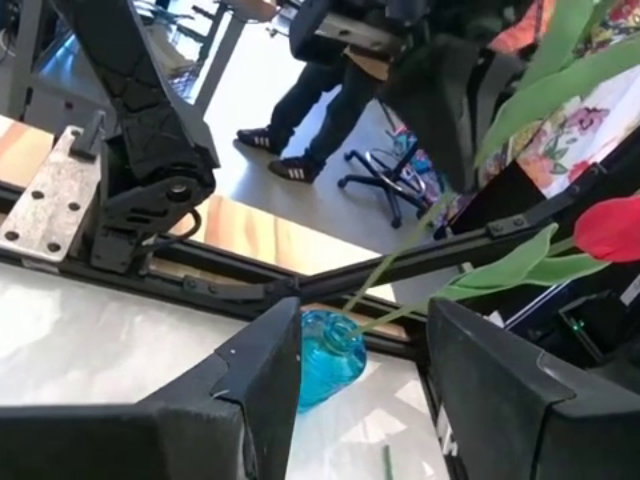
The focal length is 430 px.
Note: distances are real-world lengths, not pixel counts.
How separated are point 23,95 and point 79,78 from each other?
197mm

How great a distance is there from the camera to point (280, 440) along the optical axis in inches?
3.15

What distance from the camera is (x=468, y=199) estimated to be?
2641 mm

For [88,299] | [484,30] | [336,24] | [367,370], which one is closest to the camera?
[336,24]

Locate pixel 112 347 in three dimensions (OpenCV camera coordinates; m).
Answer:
(-0.167, 0.087, 0.348)

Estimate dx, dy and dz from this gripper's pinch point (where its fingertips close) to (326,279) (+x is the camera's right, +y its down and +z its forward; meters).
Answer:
(-0.006, 0.017, 0.304)

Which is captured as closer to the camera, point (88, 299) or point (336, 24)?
point (336, 24)

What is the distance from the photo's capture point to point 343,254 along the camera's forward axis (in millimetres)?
609

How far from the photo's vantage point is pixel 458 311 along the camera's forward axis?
95mm

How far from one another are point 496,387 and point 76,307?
0.366m

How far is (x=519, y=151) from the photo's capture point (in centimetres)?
243.7

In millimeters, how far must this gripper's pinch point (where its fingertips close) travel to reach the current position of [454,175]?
159

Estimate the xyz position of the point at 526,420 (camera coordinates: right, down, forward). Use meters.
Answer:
(0.030, 0.027, 0.062)

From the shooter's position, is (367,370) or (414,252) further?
(367,370)

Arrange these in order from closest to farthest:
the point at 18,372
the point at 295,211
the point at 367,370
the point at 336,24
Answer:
the point at 336,24 < the point at 18,372 < the point at 367,370 < the point at 295,211

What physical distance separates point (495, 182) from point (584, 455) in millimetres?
2707

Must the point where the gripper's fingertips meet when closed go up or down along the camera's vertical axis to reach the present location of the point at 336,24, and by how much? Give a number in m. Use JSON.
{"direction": "up", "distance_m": 0.128}

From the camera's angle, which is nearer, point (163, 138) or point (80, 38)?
point (80, 38)

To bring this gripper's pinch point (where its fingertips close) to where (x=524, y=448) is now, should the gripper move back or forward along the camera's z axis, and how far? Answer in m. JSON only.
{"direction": "back", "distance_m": 0.046}

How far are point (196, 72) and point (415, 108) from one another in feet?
5.807

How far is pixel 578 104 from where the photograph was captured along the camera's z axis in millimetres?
2199

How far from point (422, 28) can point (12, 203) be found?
36.1 cm

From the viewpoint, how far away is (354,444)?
402mm

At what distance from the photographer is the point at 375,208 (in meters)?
2.675

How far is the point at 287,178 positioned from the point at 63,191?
2.023m

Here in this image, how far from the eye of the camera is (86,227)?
0.383m

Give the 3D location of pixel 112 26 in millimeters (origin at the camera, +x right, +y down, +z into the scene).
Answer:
(-124, -128, 258)
